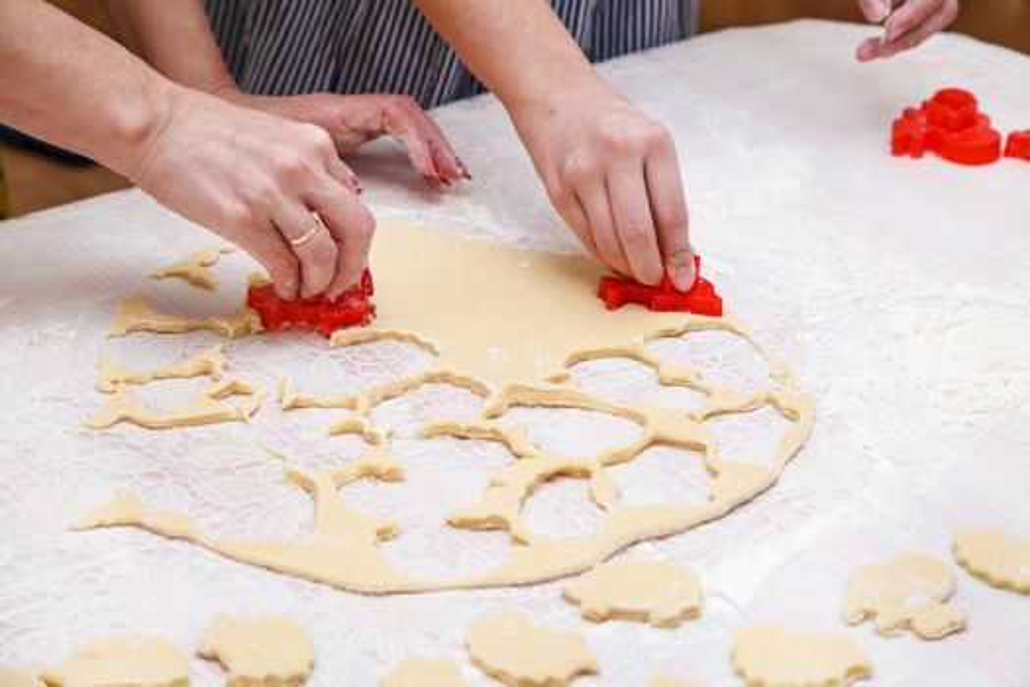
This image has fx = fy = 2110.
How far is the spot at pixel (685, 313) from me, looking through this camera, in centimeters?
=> 121.7
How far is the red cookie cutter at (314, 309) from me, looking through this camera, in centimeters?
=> 119.8
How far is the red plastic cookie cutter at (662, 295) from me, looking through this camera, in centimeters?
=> 121.9
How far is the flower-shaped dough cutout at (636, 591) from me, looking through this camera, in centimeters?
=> 99.8
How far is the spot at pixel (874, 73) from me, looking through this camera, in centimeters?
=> 154.9
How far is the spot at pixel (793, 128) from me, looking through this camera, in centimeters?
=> 146.2
